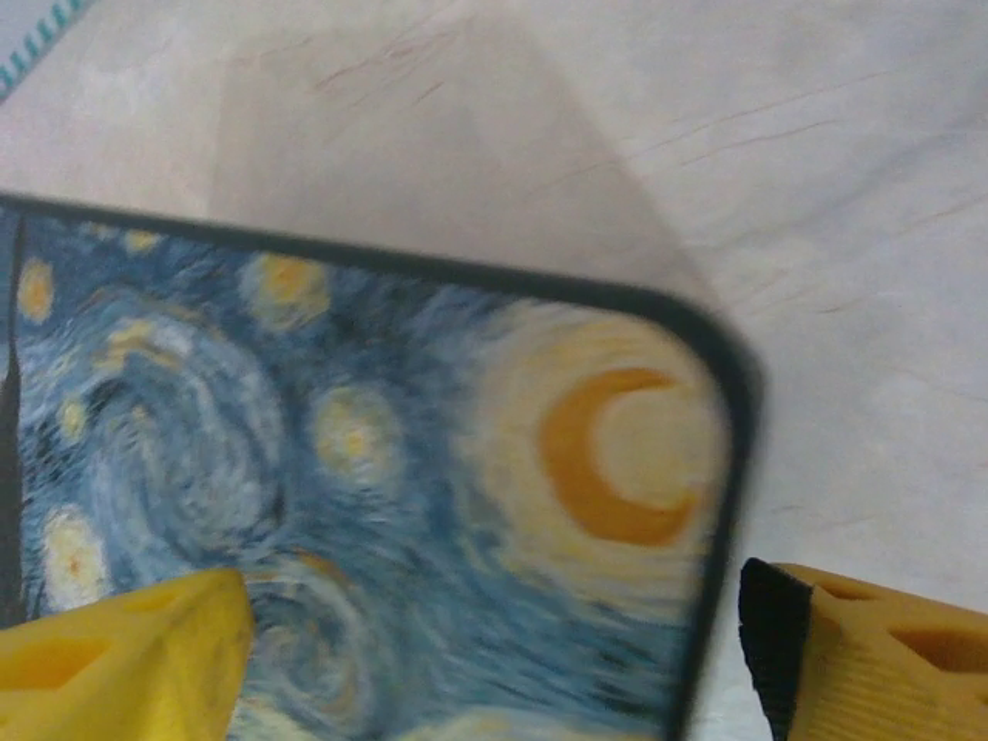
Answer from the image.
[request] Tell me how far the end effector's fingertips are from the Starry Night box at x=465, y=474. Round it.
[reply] about 1 inch
